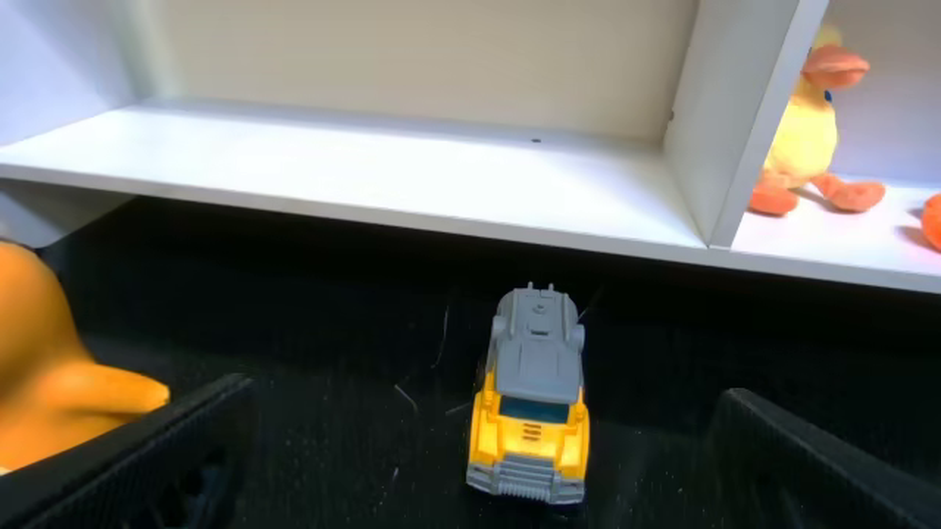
Input: I need the toy truck at x=527, y=457 at the orange toy at x=69, y=397. Do I move it left or right in the picture?
1: right
2: left
Output: 2: left
Input: In image coordinates, must the orange toy at x=69, y=397 move up or down to reach the yellow plush duck at x=802, y=152?
1: up
2: down
Output: 1: up
Input: The yellow plush duck at x=802, y=152 is fixed. To meet it, should the toy truck at x=527, y=457 go farther from the camera or closer to the camera? Pick one of those two.
1: farther
2: closer
Output: 1: farther
Input: Quick one: in the image, is the orange toy at x=69, y=397 right of the yellow plush duck at x=802, y=152 or left of it?
1: left
2: right
Output: 1: left
Input: If the robot picked up the yellow plush duck at x=802, y=152 and carried it over to the toy truck at x=527, y=457, would it move up or down in the image?
1: down
2: up
Output: 1: down
